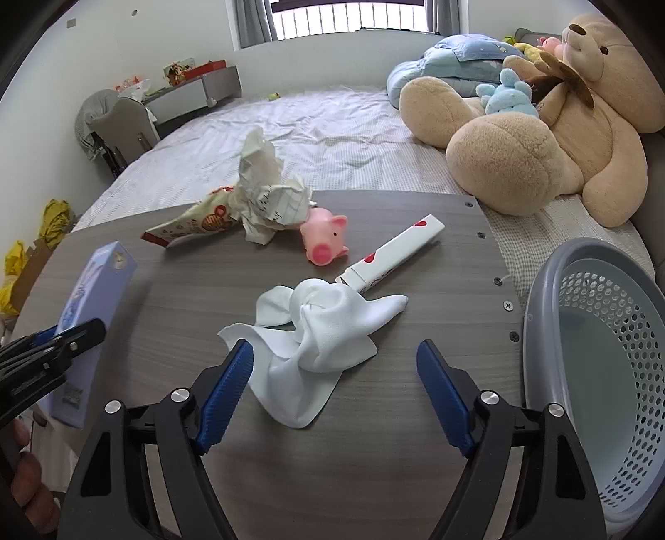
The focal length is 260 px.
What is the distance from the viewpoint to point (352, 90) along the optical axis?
3.548 feet

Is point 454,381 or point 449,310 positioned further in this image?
point 449,310

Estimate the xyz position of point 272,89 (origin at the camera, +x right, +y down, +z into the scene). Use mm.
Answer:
(-401, -1273, 1287)

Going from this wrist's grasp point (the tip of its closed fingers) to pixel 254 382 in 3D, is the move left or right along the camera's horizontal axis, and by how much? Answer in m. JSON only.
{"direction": "left", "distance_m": 0.044}

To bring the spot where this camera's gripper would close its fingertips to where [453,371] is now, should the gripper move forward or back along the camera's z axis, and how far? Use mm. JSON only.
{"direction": "back", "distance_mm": 43}

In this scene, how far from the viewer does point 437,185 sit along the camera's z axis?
43.2cm

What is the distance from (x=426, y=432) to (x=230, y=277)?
0.173 meters

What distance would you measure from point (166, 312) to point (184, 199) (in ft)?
1.385

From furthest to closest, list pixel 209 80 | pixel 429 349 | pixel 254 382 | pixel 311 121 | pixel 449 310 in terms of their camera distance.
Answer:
1. pixel 209 80
2. pixel 311 121
3. pixel 449 310
4. pixel 254 382
5. pixel 429 349

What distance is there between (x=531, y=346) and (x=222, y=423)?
0.162m

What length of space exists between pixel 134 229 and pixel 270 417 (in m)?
0.312

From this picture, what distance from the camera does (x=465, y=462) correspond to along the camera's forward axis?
9.7 cm

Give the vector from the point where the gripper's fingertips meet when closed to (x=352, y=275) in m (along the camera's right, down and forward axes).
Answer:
(0.011, -0.042, 0.031)

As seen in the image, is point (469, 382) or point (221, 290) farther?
point (221, 290)

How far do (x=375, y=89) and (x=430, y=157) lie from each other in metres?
0.970

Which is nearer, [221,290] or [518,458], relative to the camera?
[518,458]

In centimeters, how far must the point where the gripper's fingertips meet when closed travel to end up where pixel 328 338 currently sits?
2.0

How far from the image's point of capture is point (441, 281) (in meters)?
0.170

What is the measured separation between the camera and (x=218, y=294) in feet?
0.594

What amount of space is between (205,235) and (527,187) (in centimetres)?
40.5

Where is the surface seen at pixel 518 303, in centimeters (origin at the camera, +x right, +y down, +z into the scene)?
(13.6, 1.5, 15.2)

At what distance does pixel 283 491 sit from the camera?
0.098 metres

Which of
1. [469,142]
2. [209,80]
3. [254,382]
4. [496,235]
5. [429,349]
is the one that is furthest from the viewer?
[209,80]

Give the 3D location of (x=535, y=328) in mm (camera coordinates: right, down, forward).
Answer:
(123, 27, 118)

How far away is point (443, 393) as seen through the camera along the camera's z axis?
81mm

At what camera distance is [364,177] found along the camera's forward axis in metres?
0.454

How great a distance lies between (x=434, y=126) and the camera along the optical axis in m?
0.482
